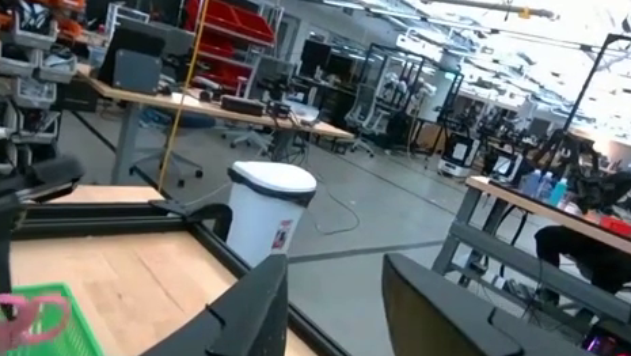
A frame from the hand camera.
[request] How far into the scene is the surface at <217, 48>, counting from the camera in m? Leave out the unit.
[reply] 4.74
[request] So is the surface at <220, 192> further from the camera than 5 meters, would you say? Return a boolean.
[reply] false
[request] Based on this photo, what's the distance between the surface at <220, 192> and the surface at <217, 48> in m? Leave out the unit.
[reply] 2.16
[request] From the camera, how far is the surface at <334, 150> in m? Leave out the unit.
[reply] 5.88
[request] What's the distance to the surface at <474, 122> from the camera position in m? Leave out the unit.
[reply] 5.42
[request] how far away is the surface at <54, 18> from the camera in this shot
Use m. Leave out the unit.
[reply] 1.82
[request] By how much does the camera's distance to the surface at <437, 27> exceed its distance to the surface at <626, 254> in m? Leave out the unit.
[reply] 3.15
